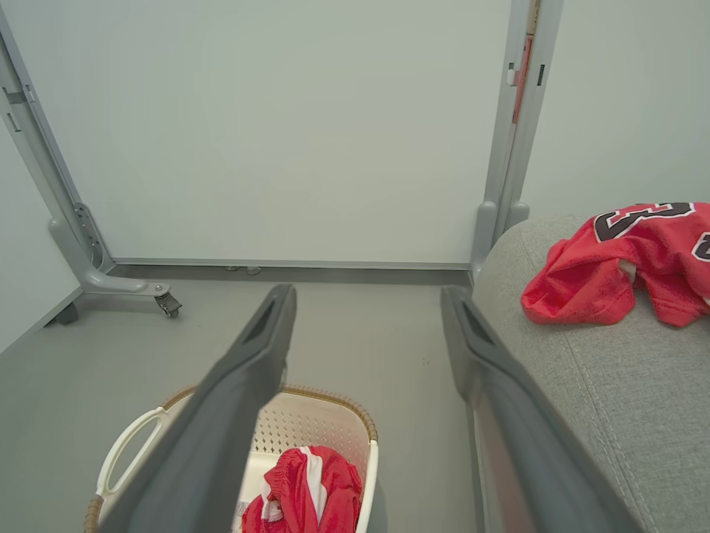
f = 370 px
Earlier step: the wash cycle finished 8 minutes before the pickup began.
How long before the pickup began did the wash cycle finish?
8 minutes
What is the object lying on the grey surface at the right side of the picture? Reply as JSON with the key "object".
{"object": "red garment with black and white lettering"}
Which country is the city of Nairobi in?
Nairobi is in Kenya.
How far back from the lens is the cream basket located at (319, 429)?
19.9 in
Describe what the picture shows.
Two gripper fingers reach over a grey floor, with a cream basket holding red and white cloth below, a red garment on a grey padded seat to the right, and white wheeled panels behind.
